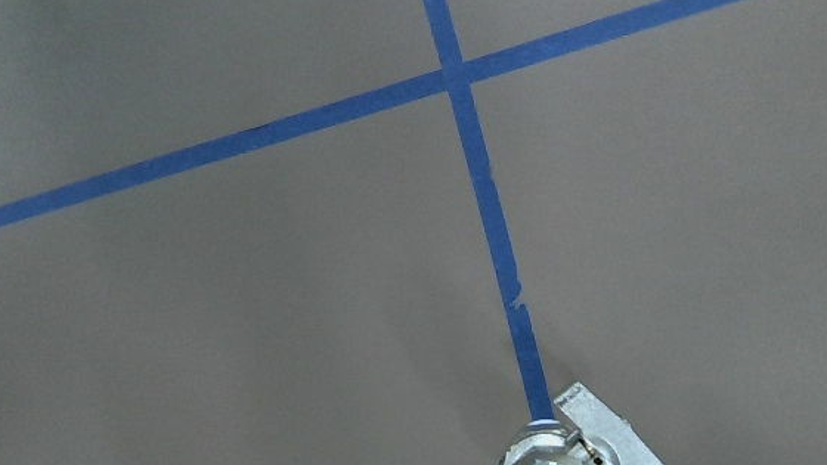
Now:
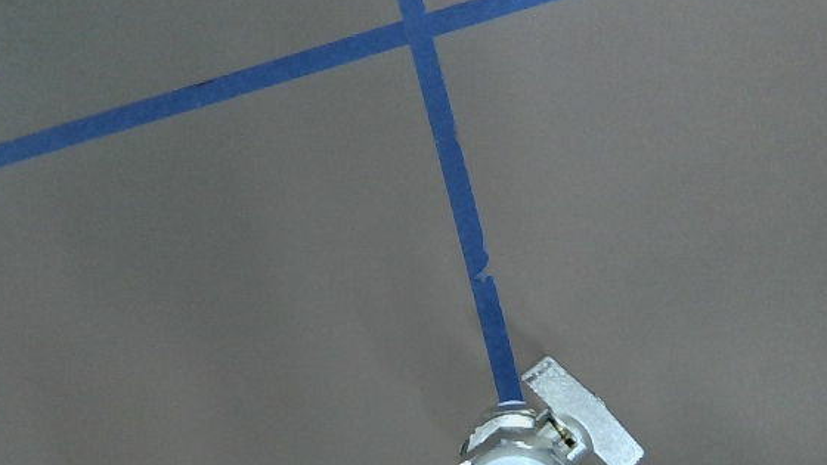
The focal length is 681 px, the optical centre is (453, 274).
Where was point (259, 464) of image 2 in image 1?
out of view
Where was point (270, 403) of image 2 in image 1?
[321, 421]
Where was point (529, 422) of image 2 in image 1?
[560, 442]
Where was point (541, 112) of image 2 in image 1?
[570, 153]
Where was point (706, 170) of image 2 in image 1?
[726, 206]
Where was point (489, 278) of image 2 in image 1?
[522, 305]
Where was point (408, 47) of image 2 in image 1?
[446, 94]
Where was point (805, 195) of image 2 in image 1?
[820, 229]
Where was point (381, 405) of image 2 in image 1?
[423, 423]
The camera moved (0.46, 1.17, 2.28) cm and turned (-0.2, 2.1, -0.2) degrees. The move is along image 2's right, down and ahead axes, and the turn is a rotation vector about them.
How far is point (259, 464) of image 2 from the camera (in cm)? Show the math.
Same point in image 1: out of view, so can't triangulate
Estimated depth ≈ 29.8 cm
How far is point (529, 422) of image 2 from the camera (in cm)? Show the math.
Same point in image 1: (560, 442)
Lens distortion: small
With the camera's turn undone = (560, 442) rotated by (0.2, -2.1, 0.2) degrees = (534, 439)
Shift in y = 439 − 422 = 17 px
Pixels from centre = 439 − 274 = 165 px
Depth = (focal length × move down − pixels from centre × move ahead) / shift = (681 × 1.17 − 165 × 2.28) / 17 = (796.77 − 376.2) / 17 = 420.57 / 17 = 24.7 cm
